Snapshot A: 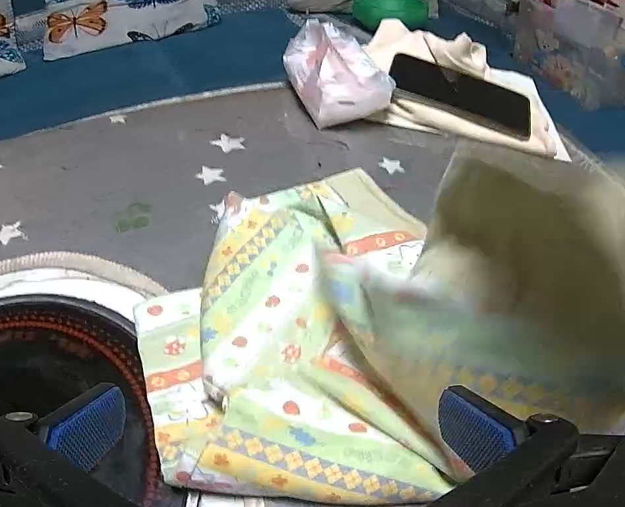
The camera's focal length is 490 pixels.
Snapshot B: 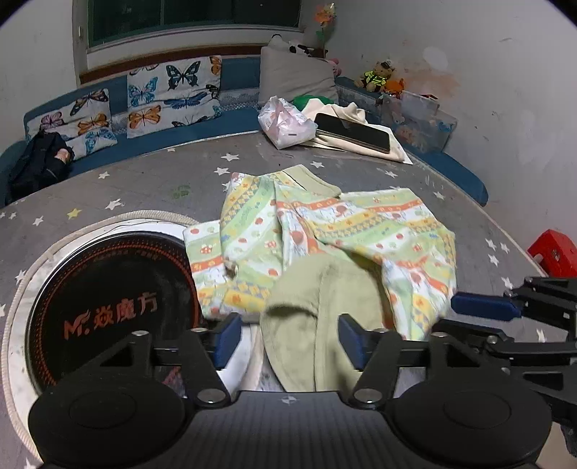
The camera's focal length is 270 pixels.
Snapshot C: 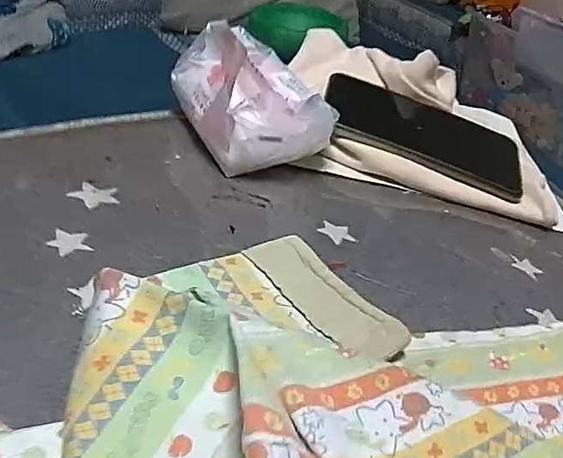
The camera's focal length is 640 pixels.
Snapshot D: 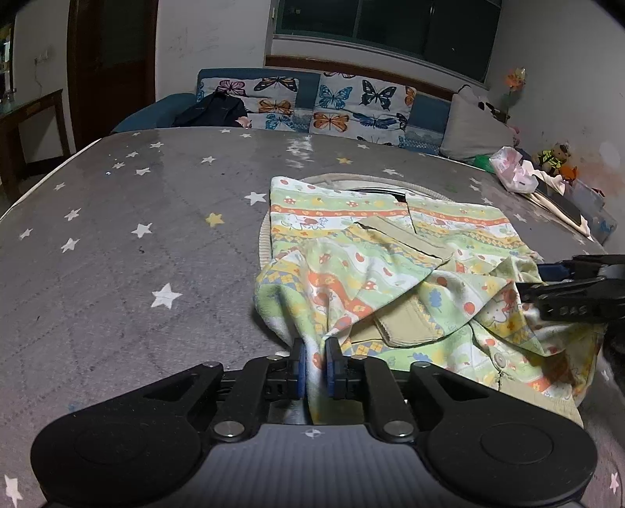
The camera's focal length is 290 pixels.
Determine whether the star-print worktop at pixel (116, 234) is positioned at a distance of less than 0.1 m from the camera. No
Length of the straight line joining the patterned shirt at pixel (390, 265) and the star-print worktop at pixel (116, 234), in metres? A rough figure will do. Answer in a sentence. The patterned shirt at pixel (390, 265) and the star-print worktop at pixel (116, 234) are 0.26 m apart.
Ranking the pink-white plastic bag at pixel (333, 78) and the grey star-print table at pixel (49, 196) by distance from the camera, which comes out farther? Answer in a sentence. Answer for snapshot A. Given the pink-white plastic bag at pixel (333, 78) and the grey star-print table at pixel (49, 196), the farther one from the lens is the pink-white plastic bag.
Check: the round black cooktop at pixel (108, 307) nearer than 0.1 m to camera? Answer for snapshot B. No
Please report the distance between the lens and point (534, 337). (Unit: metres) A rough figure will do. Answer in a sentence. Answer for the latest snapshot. Seen from the camera, point (534, 337) lies at a depth of 0.18 m.
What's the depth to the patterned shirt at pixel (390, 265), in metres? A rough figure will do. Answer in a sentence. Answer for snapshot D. Relative to the camera, the patterned shirt at pixel (390, 265) sits at a depth of 0.22 m.
